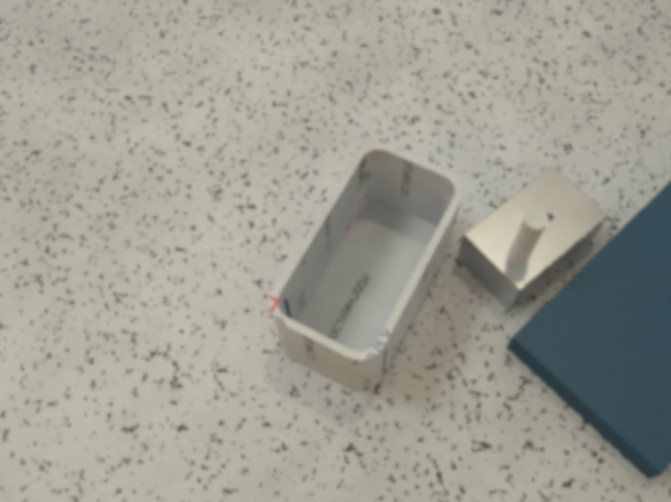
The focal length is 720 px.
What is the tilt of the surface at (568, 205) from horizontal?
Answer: around 0 degrees
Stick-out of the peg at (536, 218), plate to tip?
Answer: around 1.4 inches
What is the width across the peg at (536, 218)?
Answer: around 0.4 inches
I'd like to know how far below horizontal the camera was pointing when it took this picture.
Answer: around 65 degrees
